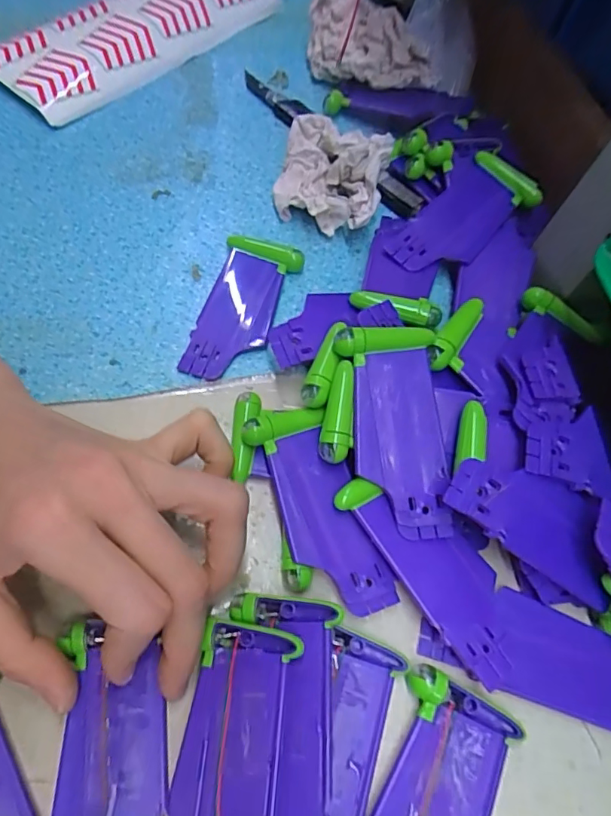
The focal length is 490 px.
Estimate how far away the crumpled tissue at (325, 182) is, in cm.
28.0
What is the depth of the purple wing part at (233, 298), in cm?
26.0
